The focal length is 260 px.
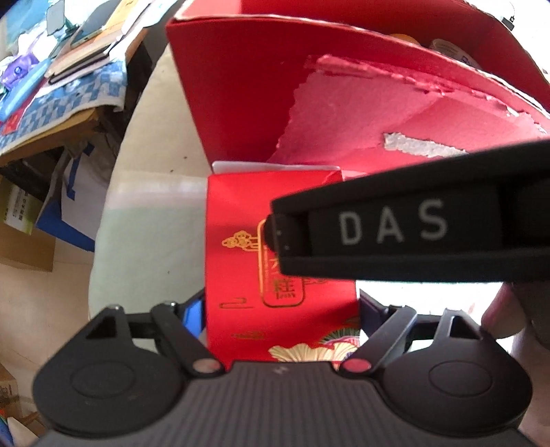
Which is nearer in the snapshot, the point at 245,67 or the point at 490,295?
the point at 245,67

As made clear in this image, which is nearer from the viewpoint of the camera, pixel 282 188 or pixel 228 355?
pixel 228 355

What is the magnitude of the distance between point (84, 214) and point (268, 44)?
83.6 cm

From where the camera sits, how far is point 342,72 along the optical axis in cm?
8.6

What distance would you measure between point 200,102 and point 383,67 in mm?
83

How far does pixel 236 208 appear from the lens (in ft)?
0.420

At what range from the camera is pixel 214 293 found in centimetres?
11.6

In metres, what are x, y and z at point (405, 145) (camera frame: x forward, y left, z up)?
(0.133, -0.072, 0.049)

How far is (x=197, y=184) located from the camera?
7.20 inches

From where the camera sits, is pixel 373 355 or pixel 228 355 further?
pixel 228 355

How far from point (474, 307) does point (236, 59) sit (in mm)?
239

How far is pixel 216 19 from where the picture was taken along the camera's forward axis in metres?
0.066

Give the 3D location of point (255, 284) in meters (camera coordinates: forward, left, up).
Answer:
(0.118, 0.013, -0.027)

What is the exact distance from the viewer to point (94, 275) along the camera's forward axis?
159mm

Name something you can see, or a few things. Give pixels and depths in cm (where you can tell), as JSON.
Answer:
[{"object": "blue checked cloth", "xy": [58, 93]}, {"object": "big red cardboard box", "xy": [241, 86], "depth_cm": 9.9}]

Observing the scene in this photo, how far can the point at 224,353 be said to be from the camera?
0.360 ft

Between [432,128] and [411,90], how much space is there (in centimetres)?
3.5

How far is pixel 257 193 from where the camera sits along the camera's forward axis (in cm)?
13.1
